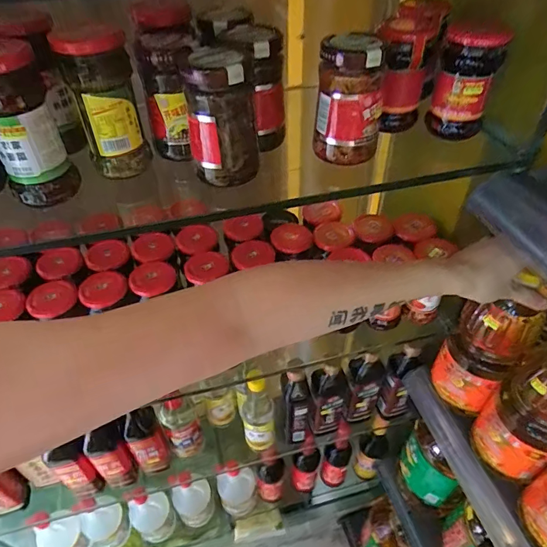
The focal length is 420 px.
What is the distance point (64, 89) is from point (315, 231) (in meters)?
0.393

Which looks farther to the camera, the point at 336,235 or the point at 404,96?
the point at 336,235

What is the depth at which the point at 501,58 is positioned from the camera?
44.9cm

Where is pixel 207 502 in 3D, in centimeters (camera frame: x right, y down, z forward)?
(-15.9, 55.0, 100.8)

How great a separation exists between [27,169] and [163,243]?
0.924ft

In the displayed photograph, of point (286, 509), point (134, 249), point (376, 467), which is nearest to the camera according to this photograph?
point (134, 249)

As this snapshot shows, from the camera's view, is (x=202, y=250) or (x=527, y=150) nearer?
(x=527, y=150)

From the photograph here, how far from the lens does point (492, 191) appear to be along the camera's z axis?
1.658 feet

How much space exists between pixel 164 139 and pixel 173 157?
0.126 ft

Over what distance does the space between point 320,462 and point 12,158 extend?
3.089 feet

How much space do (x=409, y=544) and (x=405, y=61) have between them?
101.7cm

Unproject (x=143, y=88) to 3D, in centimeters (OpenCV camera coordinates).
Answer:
(-13.0, -18.6, 42.1)

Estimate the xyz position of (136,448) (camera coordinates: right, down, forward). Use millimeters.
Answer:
(-250, 318, 761)

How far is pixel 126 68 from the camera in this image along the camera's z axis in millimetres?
391

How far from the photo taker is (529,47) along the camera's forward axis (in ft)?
1.606

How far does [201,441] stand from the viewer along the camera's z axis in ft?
2.762

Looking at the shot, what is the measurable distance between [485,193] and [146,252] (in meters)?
0.480

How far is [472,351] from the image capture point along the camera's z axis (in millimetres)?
629

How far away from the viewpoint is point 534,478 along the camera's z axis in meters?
0.580

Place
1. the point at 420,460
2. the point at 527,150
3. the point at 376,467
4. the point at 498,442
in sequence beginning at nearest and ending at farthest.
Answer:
the point at 527,150
the point at 498,442
the point at 420,460
the point at 376,467

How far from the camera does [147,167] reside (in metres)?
0.459

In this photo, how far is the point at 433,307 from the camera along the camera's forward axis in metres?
0.680

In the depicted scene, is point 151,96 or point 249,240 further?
point 249,240
